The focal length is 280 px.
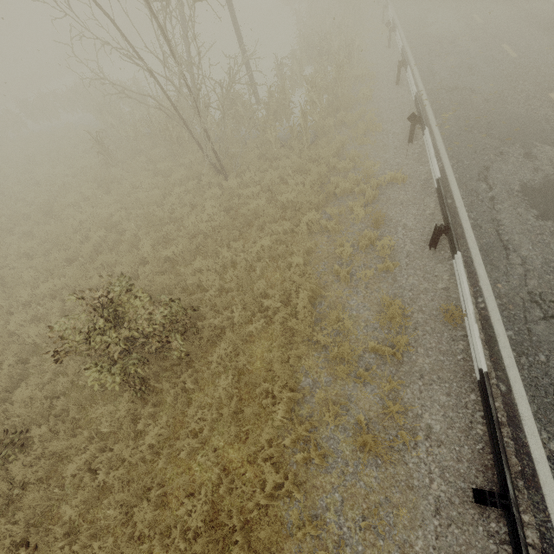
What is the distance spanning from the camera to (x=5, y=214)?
12391 mm

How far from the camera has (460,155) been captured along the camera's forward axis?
8.56 metres

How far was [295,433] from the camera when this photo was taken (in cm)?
495

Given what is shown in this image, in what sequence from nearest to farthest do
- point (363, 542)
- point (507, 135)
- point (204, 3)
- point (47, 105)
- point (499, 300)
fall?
1. point (363, 542)
2. point (499, 300)
3. point (507, 135)
4. point (47, 105)
5. point (204, 3)

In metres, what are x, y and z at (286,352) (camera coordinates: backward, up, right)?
(-6.30, -1.72, 0.21)

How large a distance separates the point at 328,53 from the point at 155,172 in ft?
37.5

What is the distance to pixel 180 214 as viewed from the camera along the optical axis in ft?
33.7

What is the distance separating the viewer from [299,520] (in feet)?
14.5

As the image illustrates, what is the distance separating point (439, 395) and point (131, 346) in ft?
20.8

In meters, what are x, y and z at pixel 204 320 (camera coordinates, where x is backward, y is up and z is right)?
(-6.77, -1.07, -1.77)

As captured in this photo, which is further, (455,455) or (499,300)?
(499,300)

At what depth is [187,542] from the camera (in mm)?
4602

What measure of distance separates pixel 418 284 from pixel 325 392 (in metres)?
3.29

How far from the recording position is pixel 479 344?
187 inches

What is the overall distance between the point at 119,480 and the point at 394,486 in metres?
5.13

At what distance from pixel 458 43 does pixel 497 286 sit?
14.3 m

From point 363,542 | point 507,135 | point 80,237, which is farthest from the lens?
point 80,237

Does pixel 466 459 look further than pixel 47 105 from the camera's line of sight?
No

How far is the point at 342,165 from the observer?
9.30m

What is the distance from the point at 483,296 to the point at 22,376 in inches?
449

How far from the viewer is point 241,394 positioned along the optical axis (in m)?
5.96

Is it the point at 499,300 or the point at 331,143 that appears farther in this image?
the point at 331,143

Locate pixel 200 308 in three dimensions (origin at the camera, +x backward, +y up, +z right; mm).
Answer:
(-7141, -814, -1975)
